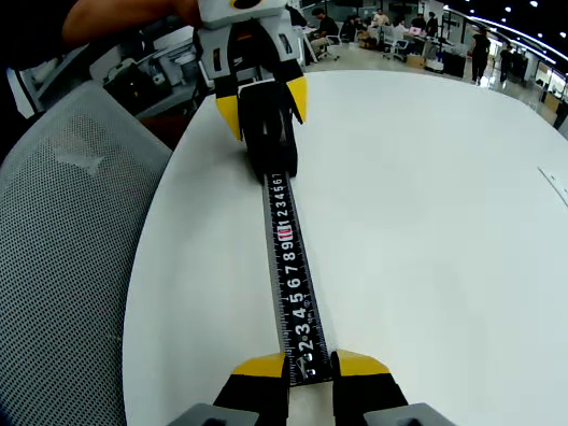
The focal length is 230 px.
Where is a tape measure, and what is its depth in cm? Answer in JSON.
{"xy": [303, 344], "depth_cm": 11.9}
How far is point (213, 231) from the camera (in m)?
0.188
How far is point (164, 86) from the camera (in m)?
0.797
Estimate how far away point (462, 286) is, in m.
0.139
